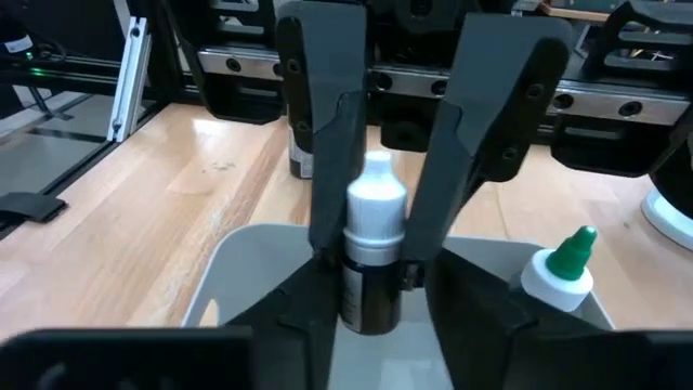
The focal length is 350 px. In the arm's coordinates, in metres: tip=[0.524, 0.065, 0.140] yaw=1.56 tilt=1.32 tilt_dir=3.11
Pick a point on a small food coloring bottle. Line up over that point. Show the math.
Small food coloring bottle: pixel (374, 255)
Where the gripper would land: (383, 256)
Gap right in the image ≈ -0.006 m
Gap up in the image ≈ -0.016 m
Image right, in the arm's axes = (cos(yaw), sin(yaw)) = (cos(1.56), sin(1.56)) = (0.011, 1.000)
Image up, in the arm's axes = (-sin(yaw), cos(yaw)) = (-1.000, 0.011)
Move = gap right · image right + gap up · image up = -0.006 · (0.011, 1.000) + (-0.016) · (-1.000, 0.011) = (0.016, -0.006) m
New position = tip + move = (0.524, 0.065) + (0.016, -0.006) = (0.540, 0.059) m
Length of the move = √(0.016² + (-0.006)²) = 0.017 m
Lined up already (within 0.02 m)? 0.017 < 0.02, so yes
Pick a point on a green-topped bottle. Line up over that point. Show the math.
Green-topped bottle: pixel (563, 265)
Where the gripper would land: (383, 256)
Gap right in the image ≈ 0.086 m
Gap up in the image ≈ 0.030 m (measured in the arm's xy plane; from this camera angle, the point appears below the landing spot)
Image right, in the arm's axes = (cos(yaw), sin(yaw)) = (cos(1.56), sin(1.56)) = (0.011, 1.000)
Image up, in the arm's axes = (-sin(yaw), cos(yaw)) = (-1.000, 0.011)
Move = gap right · image right + gap up · image up = 0.086 · (0.011, 1.000) + 0.030 · (-1.000, 0.011) = (-0.029, 0.086) m
New position = tip + move = (0.524, 0.065) + (-0.029, 0.086) = (0.495, 0.151) m
Length of the move = √((-0.029)² + 0.086²) = 0.091 m
Lined up already (within 0.02 m)? 0.091 ≥ 0.02, so no
